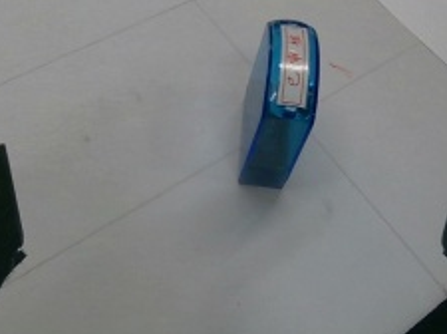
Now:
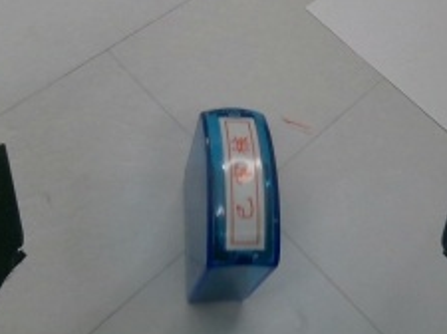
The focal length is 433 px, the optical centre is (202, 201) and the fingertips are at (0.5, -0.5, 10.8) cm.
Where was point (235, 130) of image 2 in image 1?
[292, 31]
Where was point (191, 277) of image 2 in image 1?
[242, 159]
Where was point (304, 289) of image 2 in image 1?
[333, 188]
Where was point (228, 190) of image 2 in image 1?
[282, 66]
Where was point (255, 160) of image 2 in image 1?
[305, 51]
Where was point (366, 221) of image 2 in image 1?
[391, 147]
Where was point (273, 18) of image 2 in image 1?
out of view
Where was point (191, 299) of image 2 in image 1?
[240, 179]
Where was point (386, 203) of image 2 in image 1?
[410, 136]
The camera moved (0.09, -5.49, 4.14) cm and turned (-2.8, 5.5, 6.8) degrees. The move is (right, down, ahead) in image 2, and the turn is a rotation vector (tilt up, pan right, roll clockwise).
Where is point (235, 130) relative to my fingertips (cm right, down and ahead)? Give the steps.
Match in image 1: (292, 31)
Lens distortion: small
Without the rotation = (292, 31) rotated by (2.8, -5.5, -6.8) degrees = (229, 1)
Parallax in y = 1 - 130 = -129 px
Pixels from centre = 1 - 201 = -200 px
Depth = (focal length · move down - pixels from centre · move ahead) / parallax = (433 · (-5.49) - (-200) · 4.14) / (-129) = (-2377.17 - (-828)) / (-129) = -1549.17 / (-129) = 12.0 cm
Right of the camera = (x - centre x) · depth / focal length = (235 - 202) · 12.0 / 433 = 0.9 cm
Down from the camera = (y - centre y) · depth / focal length = (130 - 201) · 12.0 / 433 = -2.0 cm
From the fingertips = (right, down, depth) - fingertips = (0.9, -2.0, 12.0) - (0.5, -0.5, 10.8) = (0.4, -1.5, 1.2) cm
Would the fingertips close on that exact spot? no
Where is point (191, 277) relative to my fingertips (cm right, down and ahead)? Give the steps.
Match in image 1: (242, 159)
Lens distortion: small
Without the rotation = (242, 159) rotated by (2.8, -5.5, -6.8) degrees = (194, 136)
Parallax in y = 136 - 277 = -141 px
Pixels from centre = 136 - 201 = -65 px
Depth = (focal length · move down - pixels from centre · move ahead) / parallax = (433 · (-5.49) - (-65) · 4.14) / (-141) = (-2377.17 - (-269.1)) / (-141) = -2108.07 / (-141) = 15.0 cm
Right of the camera = (x - centre x) · depth / focal length = (191 - 202) · 15.0 / 433 = -0.4 cm
Down from the camera = (y - centre y) · depth / focal length = (277 - 201) · 15.0 / 433 = 2.6 cm
From the fingertips = (right, down, depth) - fingertips = (-0.4, 2.6, 15.0) - (0.5, -0.5, 10.8) = (-0.9, 3.1, 4.2) cm
Would the fingertips close on that exact spot? no
